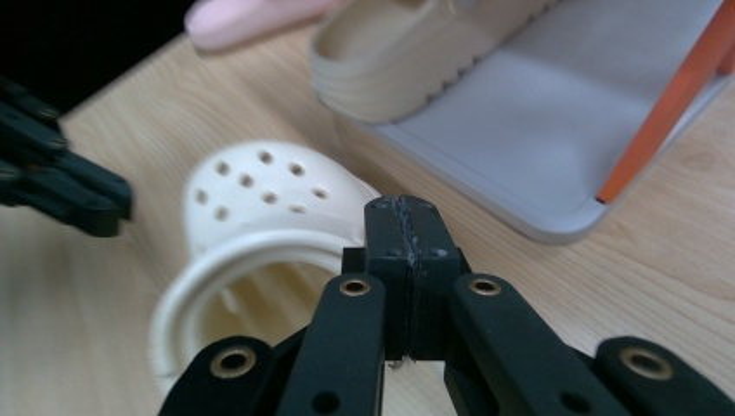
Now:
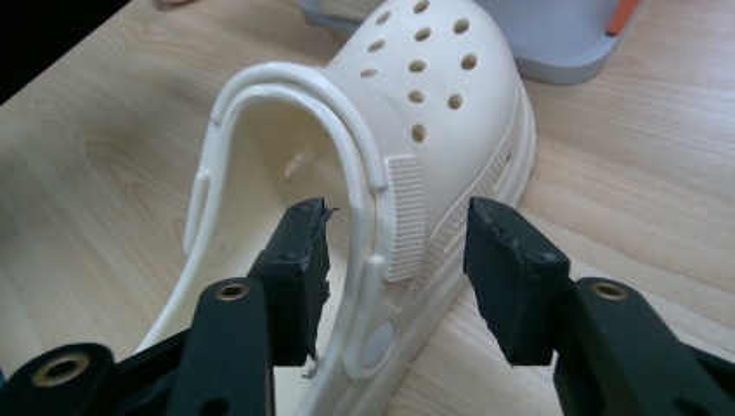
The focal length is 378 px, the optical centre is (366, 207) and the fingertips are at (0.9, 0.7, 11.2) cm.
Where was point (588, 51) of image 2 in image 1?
[574, 214]
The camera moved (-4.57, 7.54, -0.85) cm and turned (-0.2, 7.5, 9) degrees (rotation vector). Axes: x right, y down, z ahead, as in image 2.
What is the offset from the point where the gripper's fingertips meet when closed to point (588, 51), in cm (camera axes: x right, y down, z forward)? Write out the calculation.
Same point in image 1: (574, 214)
Lens distortion: small
Corrected for the turn = (574, 214) rotated by (0.2, -7.5, -9) degrees = (512, 185)
Disparity in y = 185 - 51 = 134 px
Pixels from centre = 185 - 207 = -22 px
Depth = (focal length * move down - pixels from centre * move ahead) / disparity = (378 * 7.54 - (-22) * (-0.85)) / 134 = (2850.12 - 18.7) / 134 = 2831.42 / 134 = 21.1 cm
Right of the camera = (x - centre x) * depth / focal length = (588 - 366) * 21.1 / 378 = 12.4 cm
Down from the camera = (y - centre y) * depth / focal length = (51 - 207) * 21.1 / 378 = -8.7 cm
From the fingertips = (right, down, depth) - fingertips = (12.4, -8.7, 21.1) - (0.9, 0.7, 11.2) = (11.5, -9.4, 9.9) cm
Is that point where the fingertips would close? no
